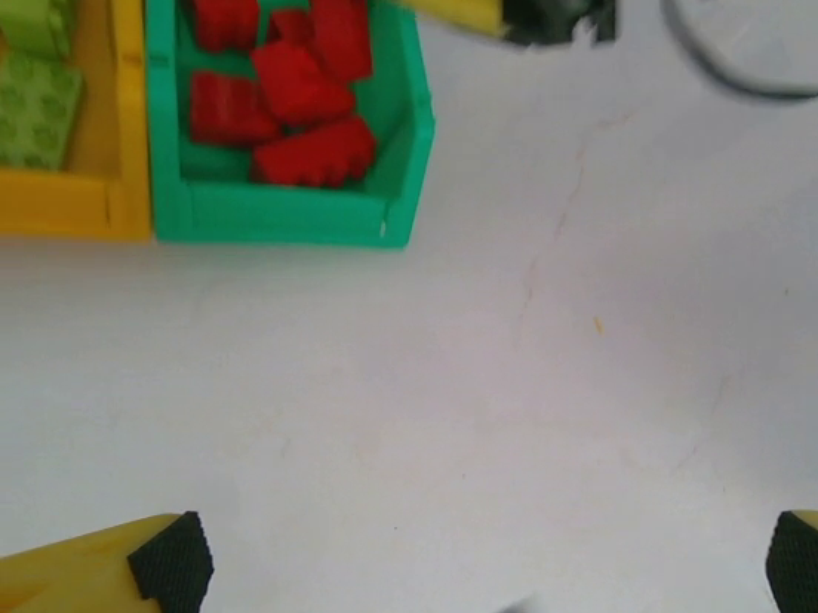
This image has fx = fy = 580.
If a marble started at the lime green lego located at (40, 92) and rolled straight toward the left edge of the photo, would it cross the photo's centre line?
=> No.
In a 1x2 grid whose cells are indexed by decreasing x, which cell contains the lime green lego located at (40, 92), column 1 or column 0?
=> Column 1.
